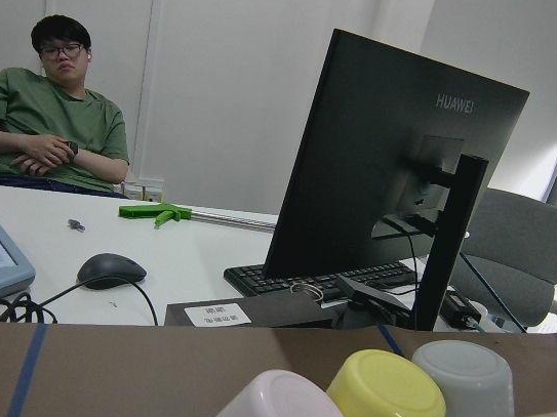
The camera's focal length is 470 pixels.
> Depth of the black monitor @ [384, 172] from the viewer, in mm?
approximately 656 mm
> Depth of point [3, 413] from the viewer, in mm?
approximately 371 mm
> Depth of point [84, 142] from the viewer, in mm?
approximately 1735 mm
> Depth of point [294, 367] from the viewer, in mm?
approximately 506 mm
> Depth of point [243, 245] from the viewer, in mm?
approximately 1050 mm
